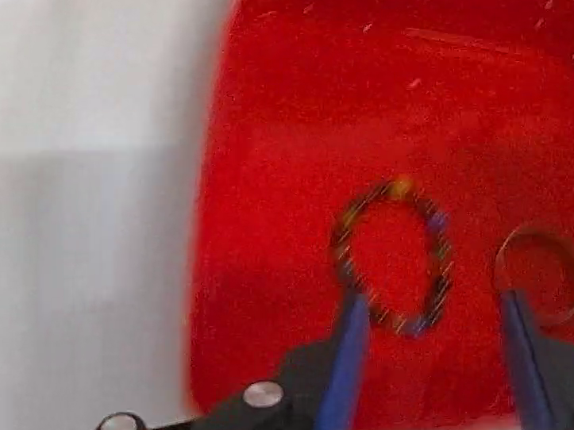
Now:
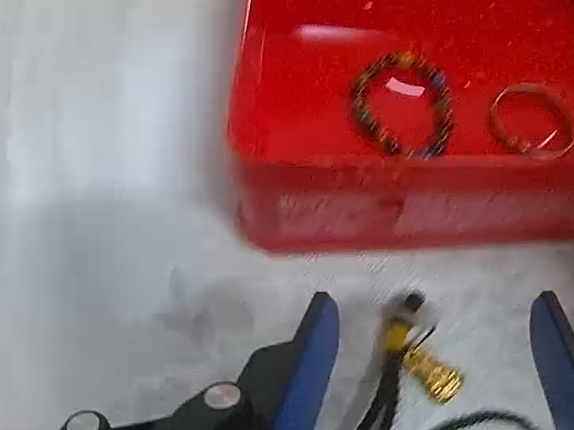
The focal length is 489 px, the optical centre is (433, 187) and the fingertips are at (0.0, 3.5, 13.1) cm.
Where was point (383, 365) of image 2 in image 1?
out of view
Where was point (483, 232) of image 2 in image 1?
[476, 421]
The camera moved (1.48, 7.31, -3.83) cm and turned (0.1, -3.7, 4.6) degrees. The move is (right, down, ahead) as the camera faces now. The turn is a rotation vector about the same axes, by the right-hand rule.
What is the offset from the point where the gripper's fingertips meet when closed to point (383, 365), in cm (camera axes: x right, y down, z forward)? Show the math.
Same point in image 1: out of view, so can't triangulate
Estimated depth ~ 18.1 cm
Right of the camera ~ -1.9 cm
Down from the camera ~ 6.9 cm
Offset = (right, down, depth) - fingertips = (-1.9, 6.9, 18.1) - (0.0, 3.5, 13.1) = (-1.9, 3.4, 5.0) cm
Between the fingers? no
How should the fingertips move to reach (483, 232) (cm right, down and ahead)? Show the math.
Same point in image 1: (476, 421)
Lens distortion: too large to triangulate
Estimated depth ~ 20.3 cm
Right of the camera = (x - centre x) * depth / focal length = (483 - 433) * 20.3 / 489 = 2.1 cm
Down from the camera = (y - centre y) * depth / focal length = (232 - 187) * 20.3 / 489 = 1.9 cm
Offset = (right, down, depth) - fingertips = (2.1, 1.9, 20.3) - (0.0, 3.5, 13.1) = (2.1, -1.6, 7.2) cm
Between the fingers? no
